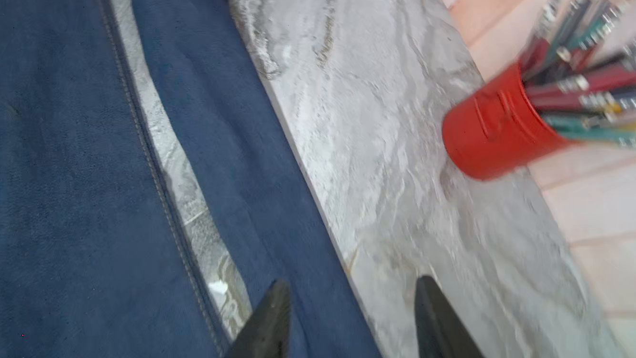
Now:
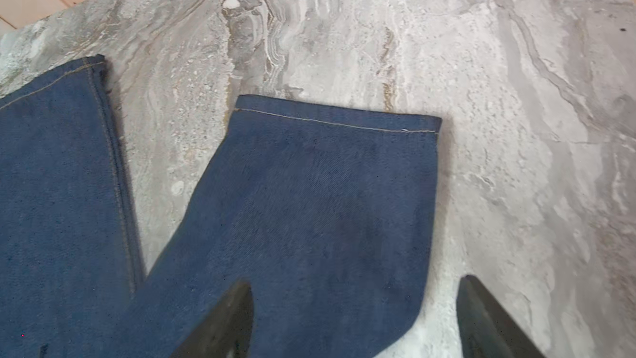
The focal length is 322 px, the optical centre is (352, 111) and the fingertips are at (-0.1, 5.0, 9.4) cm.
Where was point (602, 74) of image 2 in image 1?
[436, 55]
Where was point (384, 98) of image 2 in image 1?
[326, 25]
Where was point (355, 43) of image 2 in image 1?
out of view
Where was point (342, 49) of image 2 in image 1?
out of view
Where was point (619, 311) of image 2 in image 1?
[420, 152]
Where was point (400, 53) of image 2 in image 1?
[339, 3]
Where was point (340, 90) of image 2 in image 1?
[298, 10]
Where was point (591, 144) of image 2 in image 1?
[425, 84]
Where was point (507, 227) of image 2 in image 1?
[381, 109]
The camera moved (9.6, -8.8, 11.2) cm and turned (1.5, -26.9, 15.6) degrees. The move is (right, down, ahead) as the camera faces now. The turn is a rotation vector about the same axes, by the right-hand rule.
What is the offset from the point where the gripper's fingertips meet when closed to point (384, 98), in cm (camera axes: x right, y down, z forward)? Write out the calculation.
Match in image 1: (326, 25)
Lens distortion: small, but non-square pixels can throw off triangulation
Depth by eye ≈ 24.6 cm
Right of the camera = (x - centre x) * depth / focal length = (384 - 352) * 24.6 / 322 = 2.4 cm
Down from the camera = (y - centre y) * depth / focal length = (98 - 111) * 24.6 / 322 = -1.0 cm
From the fingertips = (right, down, depth) - fingertips = (2.4, -1.0, 24.6) - (-0.1, 5.0, 9.4) = (2.5, -6.0, 15.2) cm
Between the fingers? no
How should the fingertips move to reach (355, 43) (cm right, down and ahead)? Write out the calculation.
Match in image 1: out of view, so can't triangulate
Depth by eye ≈ 27.5 cm
Right of the camera ≈ 0.2 cm
Down from the camera ≈ -5.4 cm
From the fingertips = (right, down, depth) - fingertips = (0.2, -5.4, 27.5) - (-0.1, 5.0, 9.4) = (0.3, -10.4, 18.1) cm
Between the fingers? no
